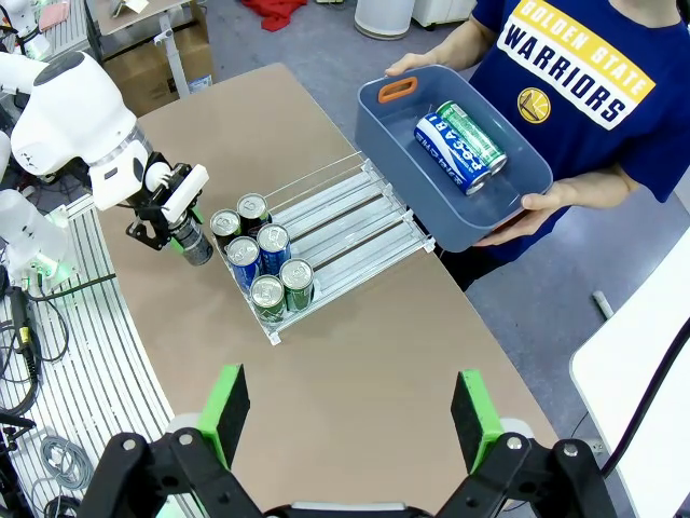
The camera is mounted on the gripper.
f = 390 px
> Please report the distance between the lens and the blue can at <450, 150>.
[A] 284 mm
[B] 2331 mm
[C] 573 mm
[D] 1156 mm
[C]
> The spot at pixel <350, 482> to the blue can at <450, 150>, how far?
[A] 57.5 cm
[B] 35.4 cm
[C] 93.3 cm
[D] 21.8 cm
[A]
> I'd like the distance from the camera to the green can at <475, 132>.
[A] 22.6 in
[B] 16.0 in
[A]
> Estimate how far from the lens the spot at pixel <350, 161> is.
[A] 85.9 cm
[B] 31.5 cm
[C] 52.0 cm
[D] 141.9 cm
[A]
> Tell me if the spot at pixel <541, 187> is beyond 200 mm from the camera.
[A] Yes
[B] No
[A]
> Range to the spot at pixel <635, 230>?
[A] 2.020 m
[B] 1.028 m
[A]
